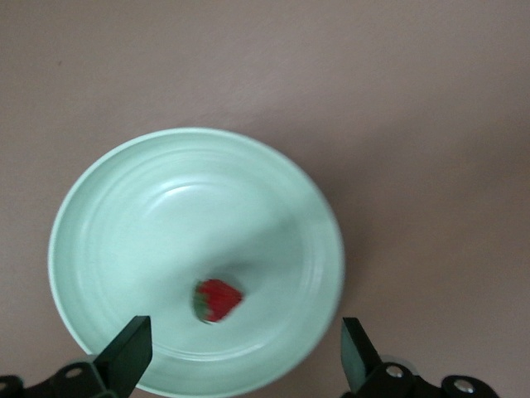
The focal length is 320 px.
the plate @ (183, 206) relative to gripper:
Left: 4.9 cm, up: 5.4 cm, forward: 6.5 cm.
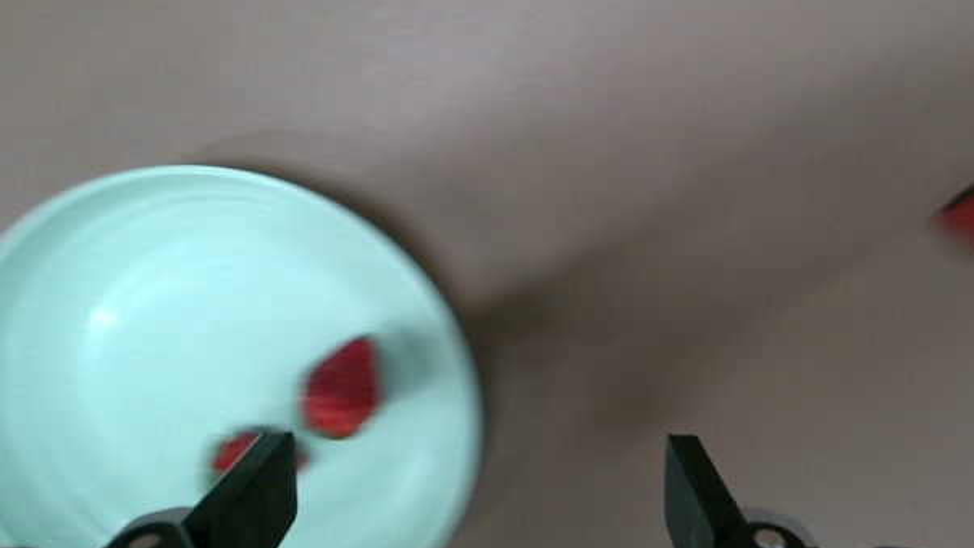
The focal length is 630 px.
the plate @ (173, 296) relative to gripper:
Left: 12.7 cm, up: 2.1 cm, forward: 8.3 cm.
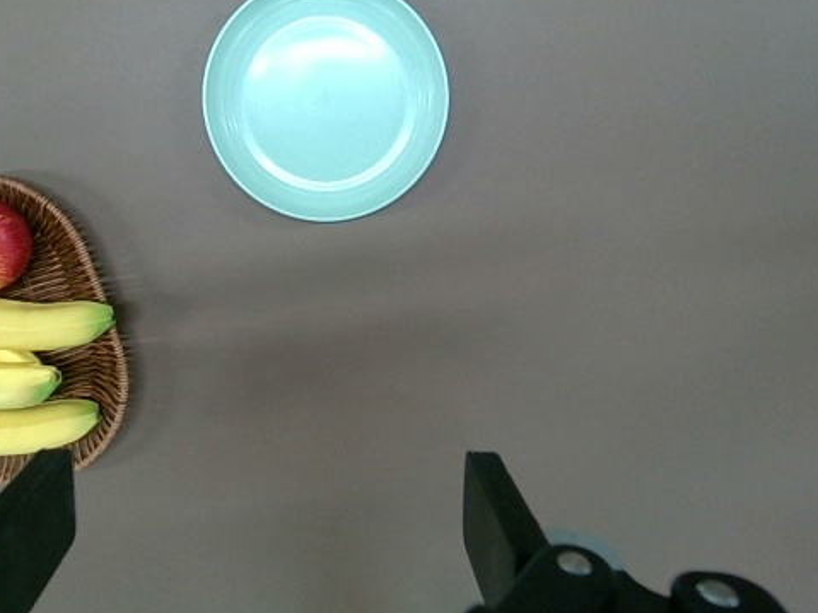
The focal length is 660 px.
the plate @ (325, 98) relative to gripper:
Right: 2.0 cm, up: 12.5 cm, forward: 39.7 cm.
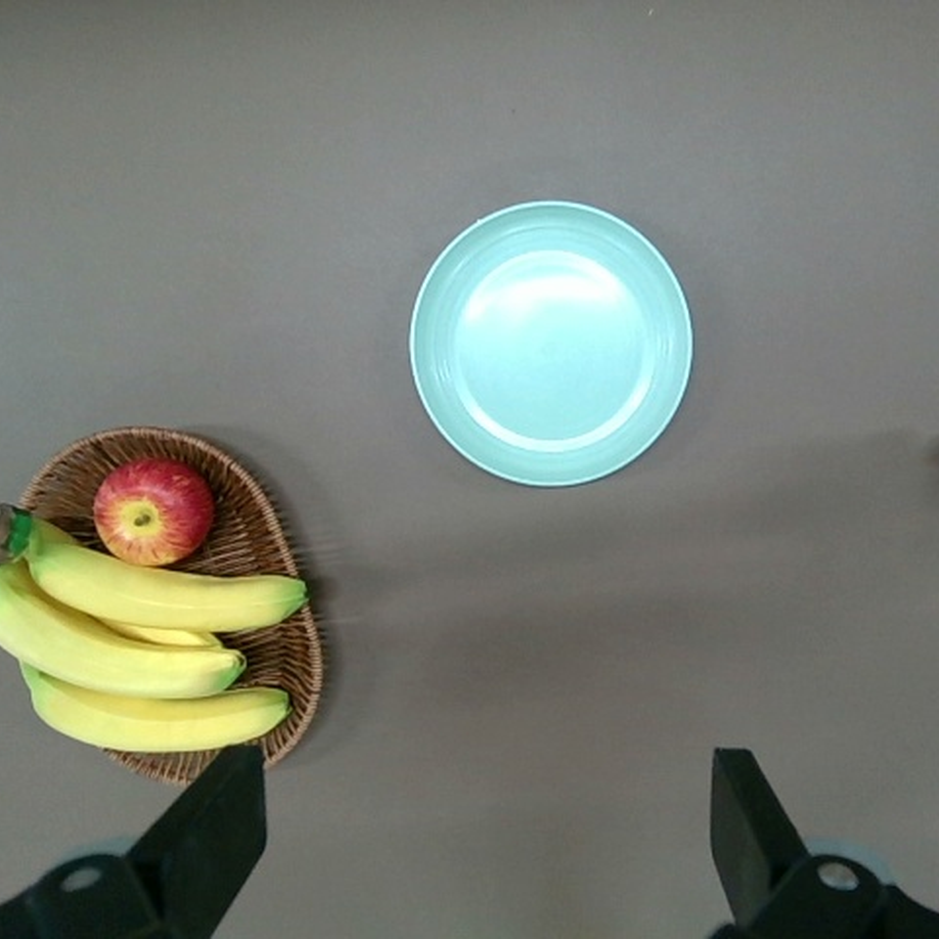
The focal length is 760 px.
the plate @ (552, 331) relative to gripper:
Right: 2.0 cm, up: 13.4 cm, forward: 39.7 cm.
